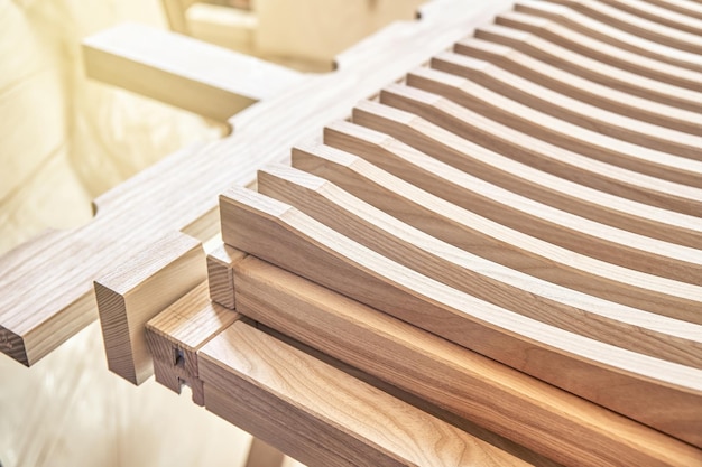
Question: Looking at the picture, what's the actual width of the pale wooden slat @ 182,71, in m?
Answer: 0.079

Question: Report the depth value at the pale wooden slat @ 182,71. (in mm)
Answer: 1308

